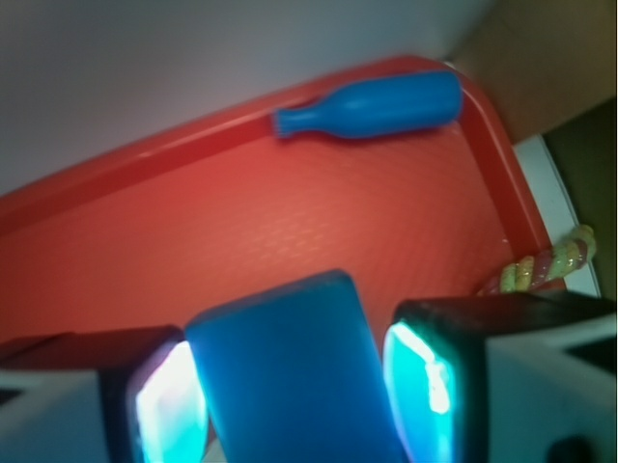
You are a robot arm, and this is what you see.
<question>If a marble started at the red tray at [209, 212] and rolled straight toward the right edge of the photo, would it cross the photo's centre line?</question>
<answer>Yes</answer>
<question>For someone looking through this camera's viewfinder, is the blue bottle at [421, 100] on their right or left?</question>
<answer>Right</answer>
